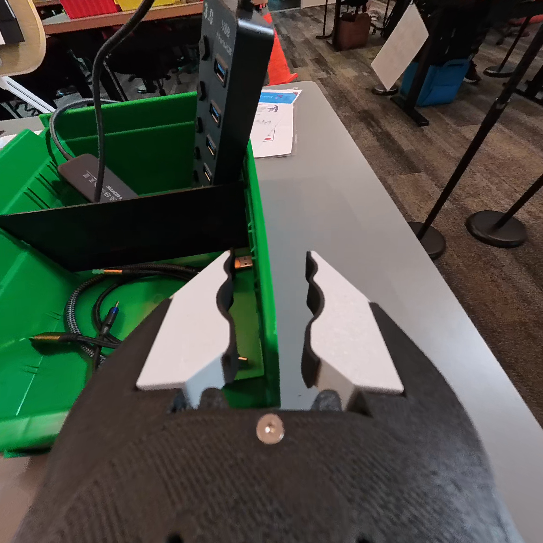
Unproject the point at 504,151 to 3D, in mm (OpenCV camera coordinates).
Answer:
(1554, -803, 1520)

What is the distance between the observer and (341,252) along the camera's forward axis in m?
0.233

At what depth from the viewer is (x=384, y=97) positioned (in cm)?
217.9

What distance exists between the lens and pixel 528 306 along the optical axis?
0.904m

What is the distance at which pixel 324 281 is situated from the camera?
103 mm

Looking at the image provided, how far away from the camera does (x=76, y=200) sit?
254 millimetres

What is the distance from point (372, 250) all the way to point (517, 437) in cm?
16.1

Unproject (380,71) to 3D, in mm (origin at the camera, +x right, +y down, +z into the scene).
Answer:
(952, -1745, 1989)

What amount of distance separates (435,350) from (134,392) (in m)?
0.197

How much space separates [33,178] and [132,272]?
12.5 centimetres

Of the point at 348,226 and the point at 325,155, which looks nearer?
the point at 348,226

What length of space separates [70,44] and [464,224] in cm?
233.7

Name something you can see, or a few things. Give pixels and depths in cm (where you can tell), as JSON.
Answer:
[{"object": "tall black USB hub", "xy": [232, 97], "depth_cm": 12.9}, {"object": "black divider", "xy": [132, 226], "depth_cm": 19.4}, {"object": "green bin", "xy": [265, 293], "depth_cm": 9.6}, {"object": "printed sheet", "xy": [274, 123], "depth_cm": 41.2}, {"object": "flat dark hub", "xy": [94, 179]}]

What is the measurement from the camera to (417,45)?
1.676m

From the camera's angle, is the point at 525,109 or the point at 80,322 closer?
the point at 80,322

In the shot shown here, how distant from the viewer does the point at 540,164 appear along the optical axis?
1.408m

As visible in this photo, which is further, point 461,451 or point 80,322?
point 80,322

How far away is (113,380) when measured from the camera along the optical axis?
6.3cm
